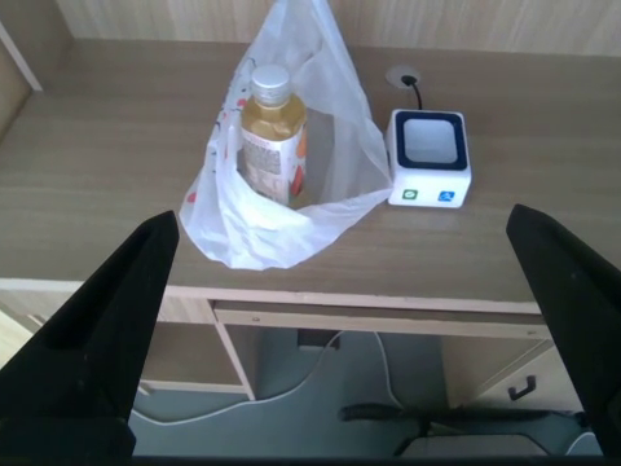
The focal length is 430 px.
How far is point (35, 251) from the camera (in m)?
0.491
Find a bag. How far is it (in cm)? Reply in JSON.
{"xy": [256, 234], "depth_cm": 41.4}
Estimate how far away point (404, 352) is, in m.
1.126
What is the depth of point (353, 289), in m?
0.459
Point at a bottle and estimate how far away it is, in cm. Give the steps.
Pixel: (273, 114)
Edge pixels: (242, 134), (306, 137)
Size in pixels = √((306 − 242)² + (137 − 134)²) = 64 px
True size ≈ 6.4 cm
Depth = focal length × true size ÷ size in pixels = 430 × 6.4 ÷ 64 = 43.0 cm
